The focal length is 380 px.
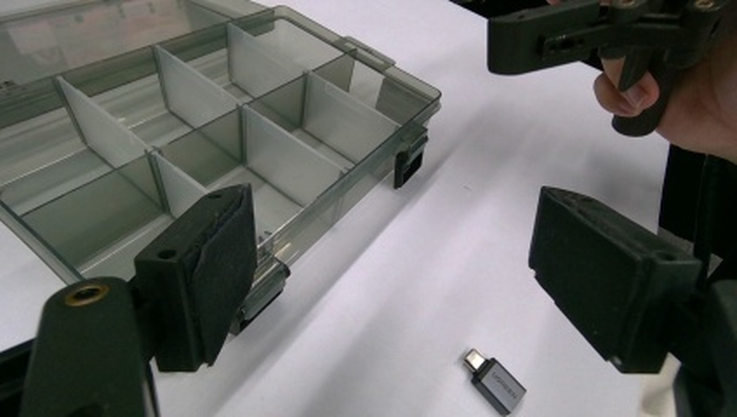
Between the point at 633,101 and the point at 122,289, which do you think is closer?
the point at 122,289

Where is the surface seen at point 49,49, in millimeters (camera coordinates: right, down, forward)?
(-202, -101, 237)

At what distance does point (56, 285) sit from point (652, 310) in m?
0.197

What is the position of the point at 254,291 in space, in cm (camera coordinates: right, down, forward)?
(-4.1, 2.9, 13.5)

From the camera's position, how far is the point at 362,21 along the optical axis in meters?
0.362

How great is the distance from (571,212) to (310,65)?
230mm

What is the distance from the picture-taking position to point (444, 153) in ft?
0.854

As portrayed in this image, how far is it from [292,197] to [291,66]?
78 millimetres

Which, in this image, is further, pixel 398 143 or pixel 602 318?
pixel 398 143

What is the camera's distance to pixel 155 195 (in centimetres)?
16.7

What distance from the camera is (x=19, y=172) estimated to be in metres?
0.178

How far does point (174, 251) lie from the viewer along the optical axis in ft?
0.228

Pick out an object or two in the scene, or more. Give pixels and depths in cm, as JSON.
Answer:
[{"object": "small grey adapter", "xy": [496, 384], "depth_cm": 15.7}, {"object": "white tabletop", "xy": [487, 216], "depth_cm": 23.1}]

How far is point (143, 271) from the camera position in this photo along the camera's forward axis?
0.067 metres

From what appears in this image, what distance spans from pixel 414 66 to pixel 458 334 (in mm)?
238

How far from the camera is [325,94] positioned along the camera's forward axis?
0.698 ft

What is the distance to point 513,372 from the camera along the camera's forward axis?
170mm

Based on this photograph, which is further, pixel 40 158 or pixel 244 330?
pixel 40 158
